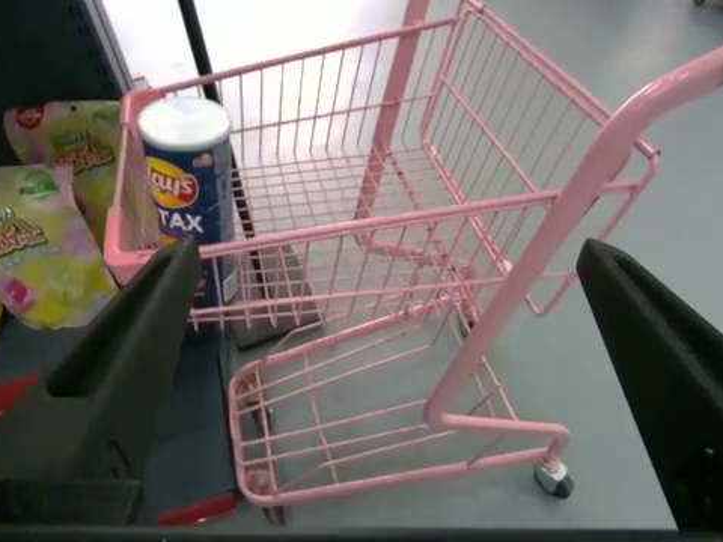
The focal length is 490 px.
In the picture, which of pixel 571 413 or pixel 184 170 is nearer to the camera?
pixel 184 170

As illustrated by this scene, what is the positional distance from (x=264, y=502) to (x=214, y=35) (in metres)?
2.070

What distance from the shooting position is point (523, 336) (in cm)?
130.0

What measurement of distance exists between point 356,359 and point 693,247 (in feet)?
3.665

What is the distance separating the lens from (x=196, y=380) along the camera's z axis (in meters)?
0.986

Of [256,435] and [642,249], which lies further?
[642,249]

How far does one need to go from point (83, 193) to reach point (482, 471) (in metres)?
0.939

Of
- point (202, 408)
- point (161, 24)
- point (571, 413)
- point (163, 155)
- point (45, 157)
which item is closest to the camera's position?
point (163, 155)

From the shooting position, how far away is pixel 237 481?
869 mm

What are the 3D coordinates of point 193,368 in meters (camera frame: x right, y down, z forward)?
(-0.347, 0.201, 1.002)

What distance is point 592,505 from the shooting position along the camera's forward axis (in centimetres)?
104.0

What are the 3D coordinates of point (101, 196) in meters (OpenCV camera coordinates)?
(-0.351, -0.100, 0.651)

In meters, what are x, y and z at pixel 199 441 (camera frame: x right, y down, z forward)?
(-0.302, 0.319, 0.904)

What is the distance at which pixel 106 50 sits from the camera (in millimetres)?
631

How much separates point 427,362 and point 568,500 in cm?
41.0

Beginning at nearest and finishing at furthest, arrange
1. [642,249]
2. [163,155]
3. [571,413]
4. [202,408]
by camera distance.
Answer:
[163,155], [202,408], [571,413], [642,249]

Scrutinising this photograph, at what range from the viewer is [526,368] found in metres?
1.242

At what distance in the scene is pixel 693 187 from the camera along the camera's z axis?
170.6 centimetres

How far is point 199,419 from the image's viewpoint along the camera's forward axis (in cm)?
93.7

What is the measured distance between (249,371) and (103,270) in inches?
20.28

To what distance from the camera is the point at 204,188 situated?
391 mm

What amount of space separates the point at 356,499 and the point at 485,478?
28.5cm

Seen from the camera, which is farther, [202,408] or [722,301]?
[722,301]
